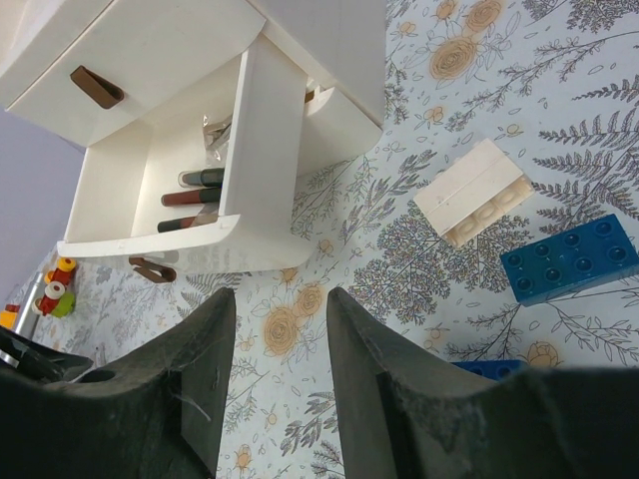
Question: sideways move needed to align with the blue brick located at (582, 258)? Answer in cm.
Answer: 16.8 to the right

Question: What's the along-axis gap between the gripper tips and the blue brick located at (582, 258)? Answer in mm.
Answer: 65

